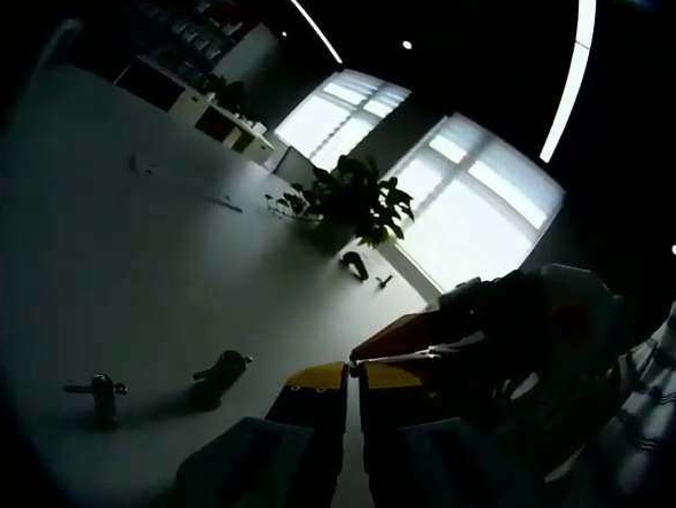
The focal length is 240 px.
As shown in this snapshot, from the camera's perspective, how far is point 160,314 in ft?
0.609

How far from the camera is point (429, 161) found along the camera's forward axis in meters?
2.542

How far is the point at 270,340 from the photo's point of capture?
0.288m

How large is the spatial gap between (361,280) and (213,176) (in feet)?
1.982

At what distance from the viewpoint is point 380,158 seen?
2.762 metres

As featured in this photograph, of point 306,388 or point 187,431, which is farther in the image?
point 187,431

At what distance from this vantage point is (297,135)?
3630mm

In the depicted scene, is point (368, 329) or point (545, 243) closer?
point (368, 329)

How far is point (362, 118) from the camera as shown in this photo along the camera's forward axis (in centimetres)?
313.5

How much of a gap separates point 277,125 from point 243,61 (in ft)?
5.969

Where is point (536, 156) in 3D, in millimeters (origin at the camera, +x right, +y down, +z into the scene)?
(2214, -1116, 1889)

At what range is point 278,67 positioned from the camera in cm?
410.2

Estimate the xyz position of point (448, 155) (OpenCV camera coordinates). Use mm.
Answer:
(1265, -1148, 2444)

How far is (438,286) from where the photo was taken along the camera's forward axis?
227.3cm

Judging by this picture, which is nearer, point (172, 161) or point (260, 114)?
point (172, 161)

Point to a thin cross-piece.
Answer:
[86, 387]

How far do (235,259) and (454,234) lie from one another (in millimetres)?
2366

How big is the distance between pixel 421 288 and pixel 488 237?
2.892 feet
